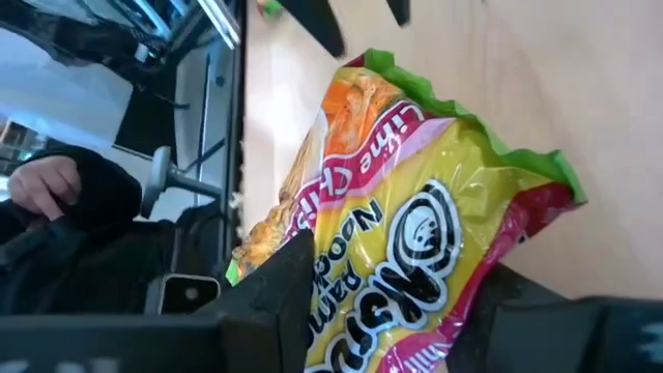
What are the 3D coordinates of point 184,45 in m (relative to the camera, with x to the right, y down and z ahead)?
(-0.231, -0.223, 0.533)

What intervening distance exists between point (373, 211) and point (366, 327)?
0.091ft

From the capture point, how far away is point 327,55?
27.6 cm

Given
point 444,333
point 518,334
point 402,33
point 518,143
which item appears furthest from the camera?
point 402,33

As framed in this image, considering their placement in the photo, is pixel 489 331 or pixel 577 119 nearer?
pixel 489 331

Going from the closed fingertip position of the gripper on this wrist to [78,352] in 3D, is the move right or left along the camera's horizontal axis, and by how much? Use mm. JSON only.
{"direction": "left", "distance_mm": 39}

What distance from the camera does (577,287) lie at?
0.401ft

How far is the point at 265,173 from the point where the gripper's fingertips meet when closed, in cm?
19.1

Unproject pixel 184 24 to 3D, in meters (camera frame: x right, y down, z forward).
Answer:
(-0.227, -0.252, 0.523)

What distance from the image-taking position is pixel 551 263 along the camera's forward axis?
130mm

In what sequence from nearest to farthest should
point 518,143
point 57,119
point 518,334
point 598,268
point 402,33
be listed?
point 518,334
point 598,268
point 518,143
point 402,33
point 57,119

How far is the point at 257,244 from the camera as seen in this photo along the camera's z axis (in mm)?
126

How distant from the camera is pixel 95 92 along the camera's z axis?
199.7 centimetres

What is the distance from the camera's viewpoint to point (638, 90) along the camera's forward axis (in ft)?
0.418

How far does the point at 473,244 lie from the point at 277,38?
0.335m

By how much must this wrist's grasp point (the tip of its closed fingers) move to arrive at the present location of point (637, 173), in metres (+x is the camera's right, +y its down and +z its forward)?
(0.100, -0.023, 0.011)

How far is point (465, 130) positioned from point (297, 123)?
0.216m

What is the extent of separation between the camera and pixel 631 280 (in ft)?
0.371

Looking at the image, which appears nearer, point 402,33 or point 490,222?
point 490,222

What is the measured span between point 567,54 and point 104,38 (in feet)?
2.049

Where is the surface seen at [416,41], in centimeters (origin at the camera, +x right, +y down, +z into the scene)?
(5.5, -9.1, 21.3)

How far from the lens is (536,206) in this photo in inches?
2.66

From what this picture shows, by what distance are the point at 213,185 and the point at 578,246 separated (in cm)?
29.8

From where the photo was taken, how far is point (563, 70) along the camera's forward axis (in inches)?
5.82

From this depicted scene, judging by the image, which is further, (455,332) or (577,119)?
(577,119)

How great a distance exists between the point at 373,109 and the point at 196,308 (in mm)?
214

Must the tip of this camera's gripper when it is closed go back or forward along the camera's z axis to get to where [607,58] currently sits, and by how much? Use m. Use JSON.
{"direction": "forward", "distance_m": 0.029}
